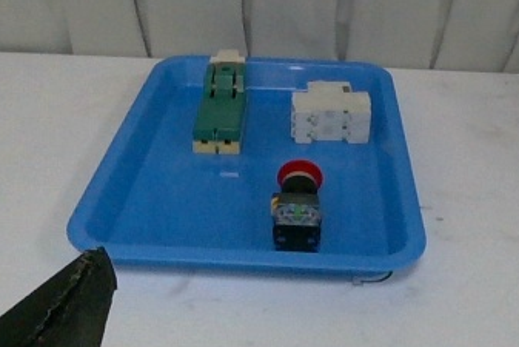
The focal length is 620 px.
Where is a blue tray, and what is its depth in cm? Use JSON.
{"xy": [174, 193], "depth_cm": 53.5}
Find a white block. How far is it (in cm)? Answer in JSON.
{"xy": [331, 114], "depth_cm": 59.2}
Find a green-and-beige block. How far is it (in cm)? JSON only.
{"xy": [220, 102], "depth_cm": 60.9}
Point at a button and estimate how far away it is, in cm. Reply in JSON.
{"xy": [299, 204], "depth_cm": 47.5}
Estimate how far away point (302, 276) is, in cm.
45.6
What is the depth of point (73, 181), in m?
0.55
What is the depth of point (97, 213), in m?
0.47
